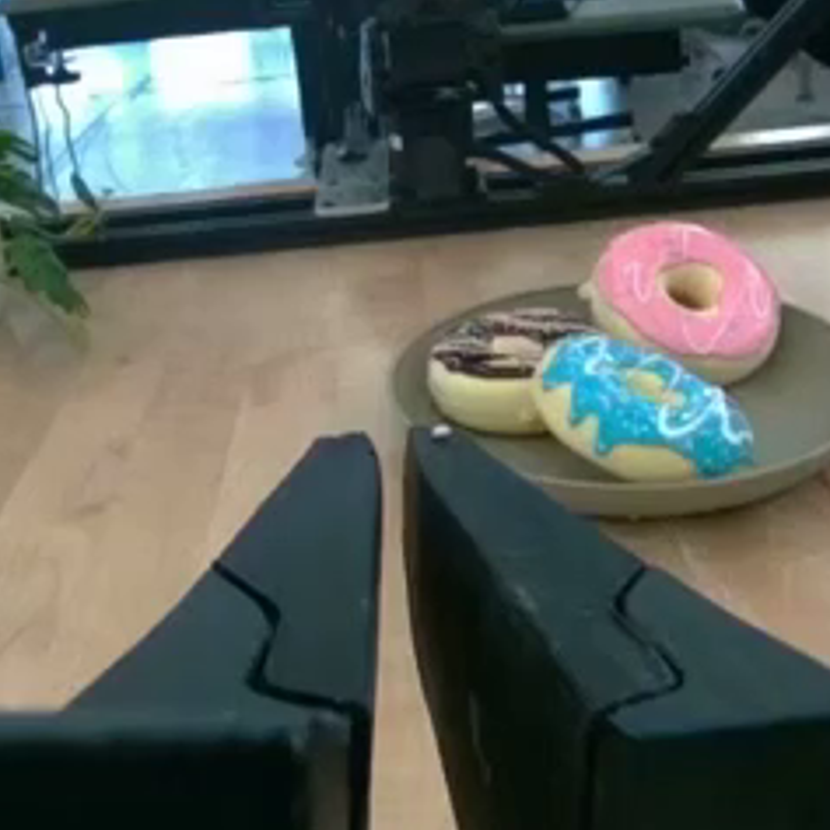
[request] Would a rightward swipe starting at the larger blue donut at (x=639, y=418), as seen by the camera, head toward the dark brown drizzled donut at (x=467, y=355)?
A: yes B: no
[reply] B
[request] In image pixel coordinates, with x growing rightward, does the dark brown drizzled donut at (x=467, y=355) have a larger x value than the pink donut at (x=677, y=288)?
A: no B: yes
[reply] A
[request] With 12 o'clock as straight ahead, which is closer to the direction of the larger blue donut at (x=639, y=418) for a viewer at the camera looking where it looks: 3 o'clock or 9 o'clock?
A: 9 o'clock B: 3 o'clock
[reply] B
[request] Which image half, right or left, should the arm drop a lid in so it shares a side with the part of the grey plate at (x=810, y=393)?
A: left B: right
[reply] B
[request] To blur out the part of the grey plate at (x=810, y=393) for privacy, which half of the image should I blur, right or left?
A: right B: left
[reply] A
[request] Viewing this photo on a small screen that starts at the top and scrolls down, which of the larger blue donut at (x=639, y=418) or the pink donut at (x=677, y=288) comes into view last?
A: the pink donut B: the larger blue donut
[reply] B
